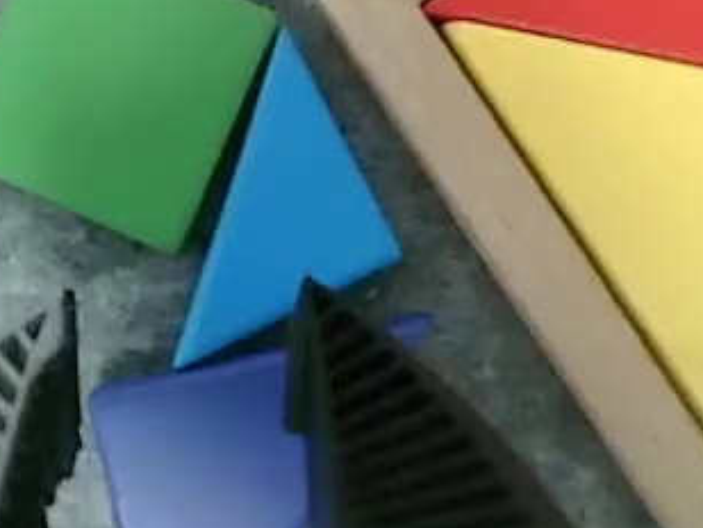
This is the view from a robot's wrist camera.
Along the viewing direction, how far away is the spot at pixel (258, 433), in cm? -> roughly 14.0 cm
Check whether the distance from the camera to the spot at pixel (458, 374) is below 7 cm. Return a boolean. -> false
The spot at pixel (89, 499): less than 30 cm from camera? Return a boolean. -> true
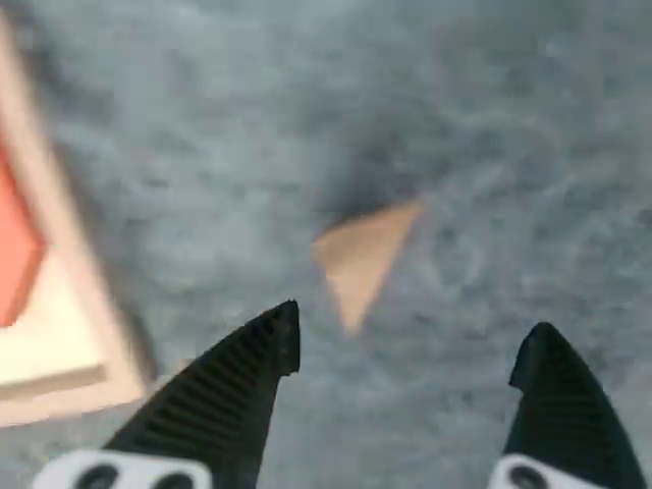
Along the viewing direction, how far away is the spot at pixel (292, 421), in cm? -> roughly 16.9 cm
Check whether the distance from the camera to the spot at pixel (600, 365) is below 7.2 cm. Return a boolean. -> false
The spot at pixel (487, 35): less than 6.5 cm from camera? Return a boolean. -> false
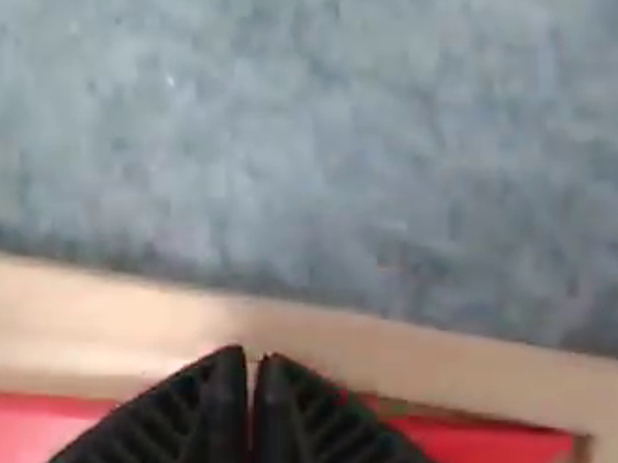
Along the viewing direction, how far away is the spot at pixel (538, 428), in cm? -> roughly 12.1 cm
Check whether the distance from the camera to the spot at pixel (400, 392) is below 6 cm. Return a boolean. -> false
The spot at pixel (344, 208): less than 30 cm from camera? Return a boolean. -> true
